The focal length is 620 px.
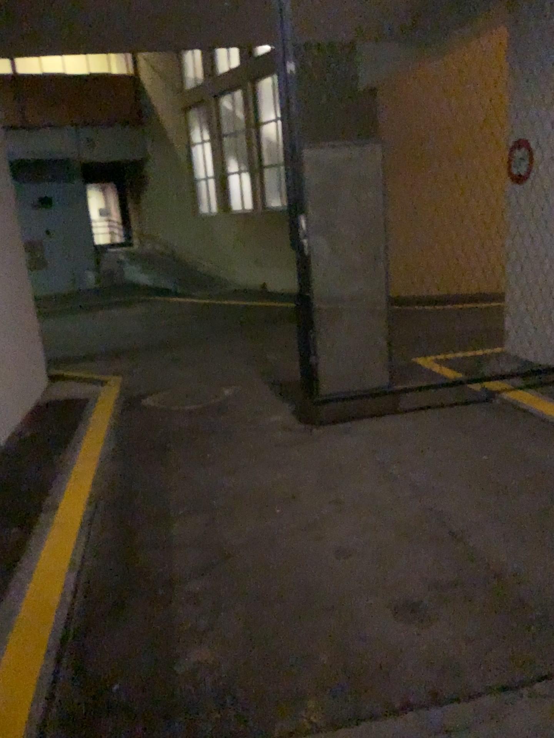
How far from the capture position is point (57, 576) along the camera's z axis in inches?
107

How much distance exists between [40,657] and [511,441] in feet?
9.75

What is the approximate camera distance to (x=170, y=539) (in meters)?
3.11

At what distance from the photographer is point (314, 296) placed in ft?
14.6

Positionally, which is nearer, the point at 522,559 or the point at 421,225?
the point at 522,559

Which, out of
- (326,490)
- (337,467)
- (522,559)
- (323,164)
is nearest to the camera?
(522,559)

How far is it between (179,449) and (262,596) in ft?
6.33

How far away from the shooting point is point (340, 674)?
2.07 m

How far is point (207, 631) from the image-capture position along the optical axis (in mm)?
2375

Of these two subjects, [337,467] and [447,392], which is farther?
[447,392]

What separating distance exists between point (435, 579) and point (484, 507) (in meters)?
0.70

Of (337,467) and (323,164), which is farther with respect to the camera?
(323,164)

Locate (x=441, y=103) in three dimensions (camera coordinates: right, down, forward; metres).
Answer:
(1.18, -1.83, 4.38)

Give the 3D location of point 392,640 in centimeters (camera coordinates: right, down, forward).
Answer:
(42, 101, 222)

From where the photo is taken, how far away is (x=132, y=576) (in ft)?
9.20

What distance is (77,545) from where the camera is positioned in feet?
10.0

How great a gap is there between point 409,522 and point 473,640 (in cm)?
92

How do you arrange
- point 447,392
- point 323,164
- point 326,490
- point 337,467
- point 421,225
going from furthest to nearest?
point 447,392
point 421,225
point 323,164
point 337,467
point 326,490

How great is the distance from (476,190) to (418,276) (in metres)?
0.74

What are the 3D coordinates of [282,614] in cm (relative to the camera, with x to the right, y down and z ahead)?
(3, 100, 244)

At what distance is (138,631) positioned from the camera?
241 cm

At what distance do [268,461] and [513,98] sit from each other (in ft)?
10.2

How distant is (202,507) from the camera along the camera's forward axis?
3438mm
